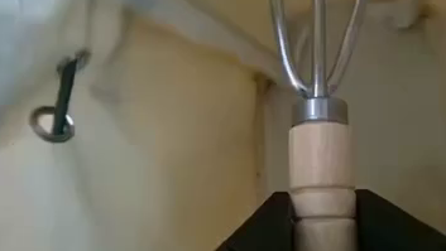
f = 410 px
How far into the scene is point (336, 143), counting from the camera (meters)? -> 0.096
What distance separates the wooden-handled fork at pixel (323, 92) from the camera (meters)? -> 0.104
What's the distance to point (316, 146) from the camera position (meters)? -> 0.096
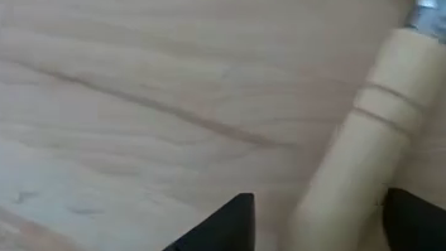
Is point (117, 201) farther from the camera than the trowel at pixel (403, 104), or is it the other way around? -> point (117, 201)
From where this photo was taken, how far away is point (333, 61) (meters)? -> 0.110
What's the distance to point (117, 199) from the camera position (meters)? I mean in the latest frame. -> 0.130
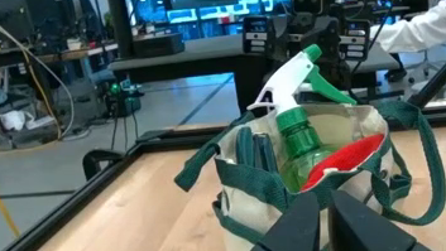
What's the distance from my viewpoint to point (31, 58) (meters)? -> 4.688
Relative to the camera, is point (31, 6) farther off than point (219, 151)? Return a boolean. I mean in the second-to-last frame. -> True
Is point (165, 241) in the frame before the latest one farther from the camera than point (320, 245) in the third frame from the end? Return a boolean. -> True
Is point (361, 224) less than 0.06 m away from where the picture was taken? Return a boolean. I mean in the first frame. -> False
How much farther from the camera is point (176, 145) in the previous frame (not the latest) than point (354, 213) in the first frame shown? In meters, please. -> 0.032
